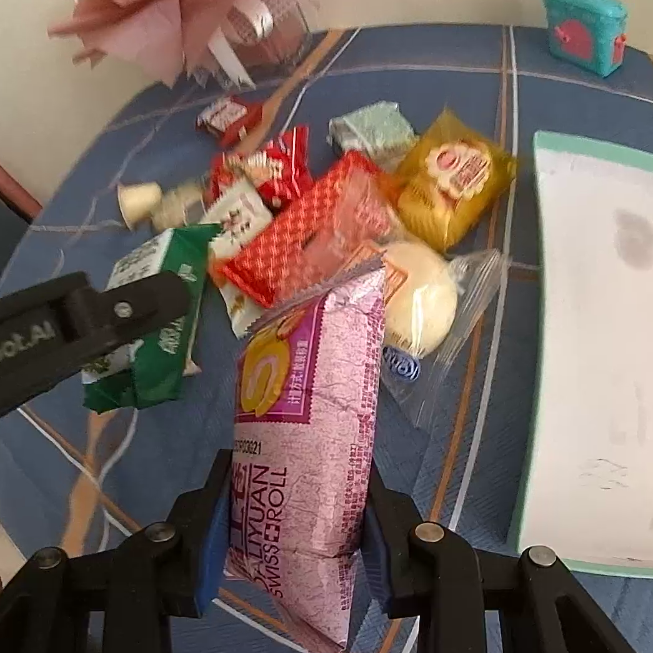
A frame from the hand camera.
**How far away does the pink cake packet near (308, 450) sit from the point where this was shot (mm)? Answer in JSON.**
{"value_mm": 83}

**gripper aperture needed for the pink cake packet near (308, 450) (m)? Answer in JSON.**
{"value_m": 0.034}

